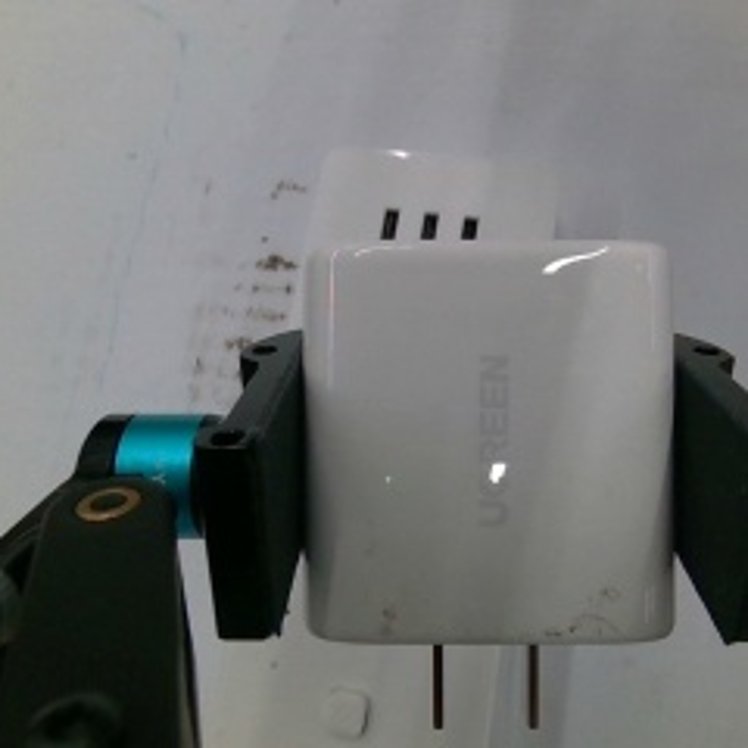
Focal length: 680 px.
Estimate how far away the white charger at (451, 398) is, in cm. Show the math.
Real size ~ 5.0 cm
Opposite edges: (306, 398), (671, 398)
Size in the image = 671 - 306 = 365 px
Distance from the camera = focal length * real size / size in the image = 680 * 5.0 / 365 = 9.3 cm
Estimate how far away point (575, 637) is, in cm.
9.1
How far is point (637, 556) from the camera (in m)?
0.090
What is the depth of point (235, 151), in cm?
28.4
